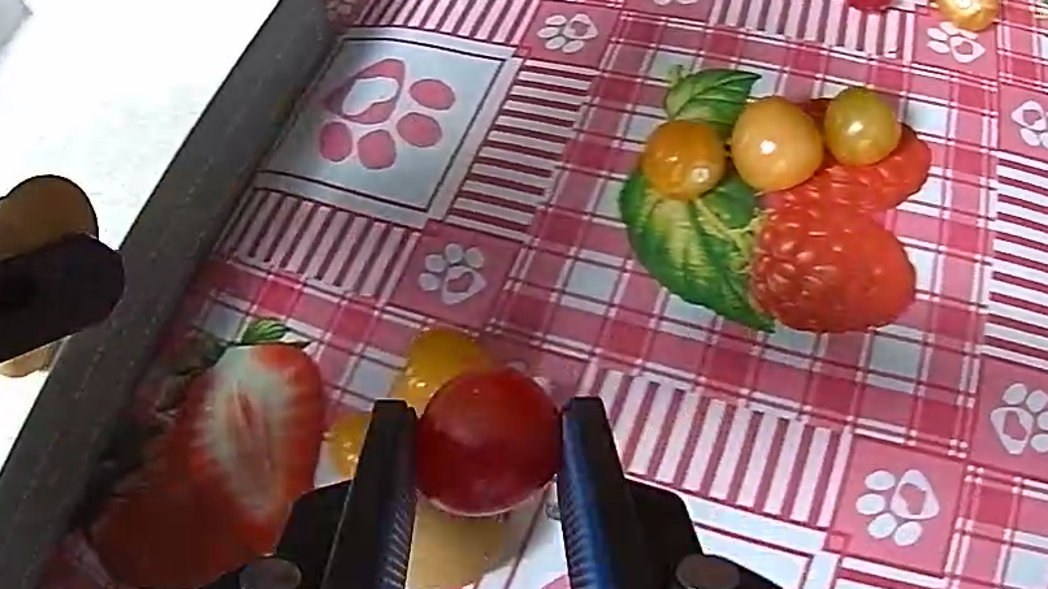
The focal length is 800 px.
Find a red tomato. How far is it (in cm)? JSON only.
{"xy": [490, 425], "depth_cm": 11.4}
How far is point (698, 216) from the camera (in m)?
0.211
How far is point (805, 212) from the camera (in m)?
0.204
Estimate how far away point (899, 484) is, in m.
0.160
